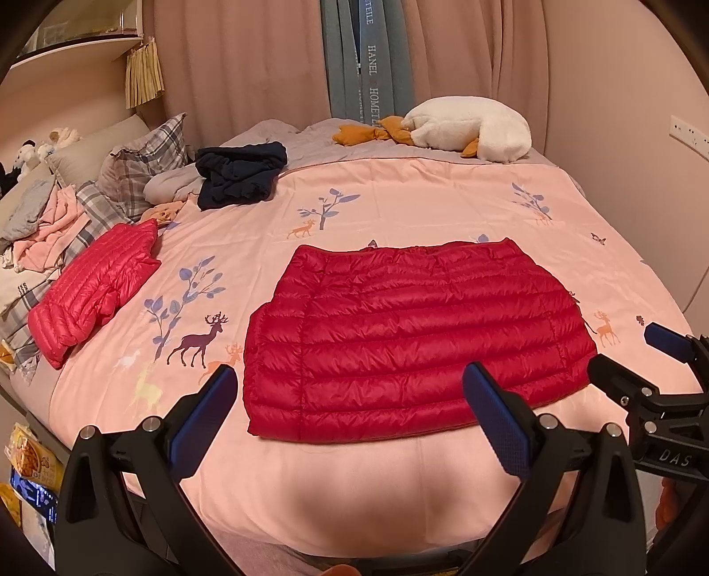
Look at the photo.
> Depth order question: does the point at column 264, row 105 come after the pink bedspread at column 399, row 199 going away from the camera?
Yes.
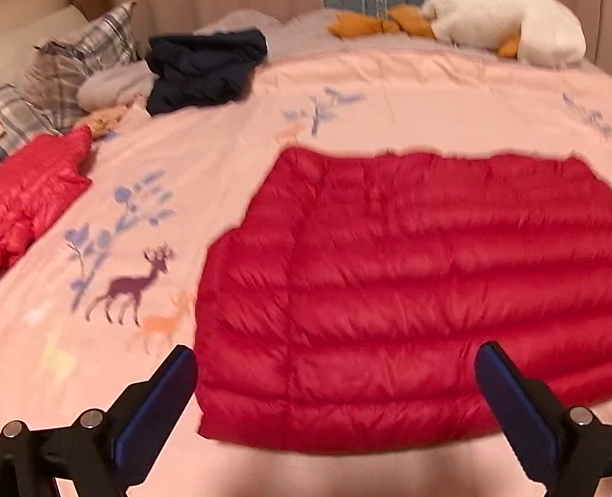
> Depth order question: does the point at column 461, row 139 come after the white goose plush at column 501, row 27 going away from the camera?
No.
